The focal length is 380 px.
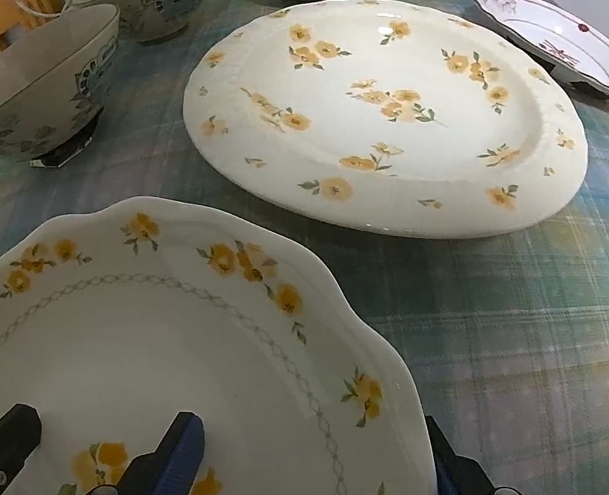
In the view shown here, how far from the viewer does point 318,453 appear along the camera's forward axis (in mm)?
99

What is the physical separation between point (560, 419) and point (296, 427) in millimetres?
107

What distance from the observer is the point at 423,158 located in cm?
17.1

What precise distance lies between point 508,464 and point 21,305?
0.206 m

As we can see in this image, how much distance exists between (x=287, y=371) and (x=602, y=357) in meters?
0.141

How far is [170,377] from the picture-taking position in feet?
0.399

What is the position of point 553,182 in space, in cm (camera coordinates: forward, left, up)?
(13.1, -10.2, 3.2)

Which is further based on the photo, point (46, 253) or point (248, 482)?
point (46, 253)

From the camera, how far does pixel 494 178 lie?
0.132 m

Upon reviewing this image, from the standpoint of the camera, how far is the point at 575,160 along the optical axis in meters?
0.139

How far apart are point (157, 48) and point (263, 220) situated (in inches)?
8.59

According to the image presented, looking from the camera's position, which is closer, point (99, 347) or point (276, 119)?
point (99, 347)

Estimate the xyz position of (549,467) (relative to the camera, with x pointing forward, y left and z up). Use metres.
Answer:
(0.104, -0.097, -0.079)

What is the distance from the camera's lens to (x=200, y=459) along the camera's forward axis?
0.341 ft

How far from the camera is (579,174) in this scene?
0.135 m

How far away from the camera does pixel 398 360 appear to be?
94 millimetres

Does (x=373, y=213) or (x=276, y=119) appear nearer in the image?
(x=373, y=213)

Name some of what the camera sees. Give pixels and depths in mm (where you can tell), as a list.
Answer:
- small white plate [562,39]
- large cream flowered plate [384,112]: 194 mm
